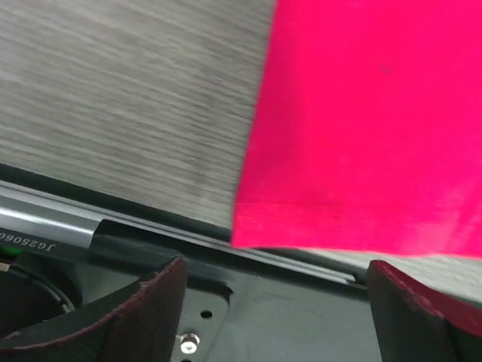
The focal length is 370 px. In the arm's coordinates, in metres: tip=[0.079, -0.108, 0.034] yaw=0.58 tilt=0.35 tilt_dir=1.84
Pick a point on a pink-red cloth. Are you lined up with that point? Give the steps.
Pink-red cloth: at (418, 129)
Going straight down, the gripper lands at: (273, 237)
Offset right in the picture: about 0.060 m
Offset up in the picture: about 0.049 m
Picture right, in the arm's axes = (cos(yaw), sin(yaw)) = (cos(0.58), sin(0.58)) = (0.836, 0.548)
Picture up, in the arm's axes = (-sin(yaw), cos(yaw)) = (-0.548, 0.836)
Move = offset right * picture right + offset up * picture up = 0.060 * (0.836, 0.548) + 0.049 * (-0.548, 0.836) = (0.023, 0.074) m
Goal = tip + move = (0.079, -0.108) + (0.023, 0.074) = (0.102, -0.034) m
Length of the move = sqrt(0.023^2 + 0.074^2) = 0.077 m
Lined up (within 0.02 m)? 0.077 >= 0.02, so no
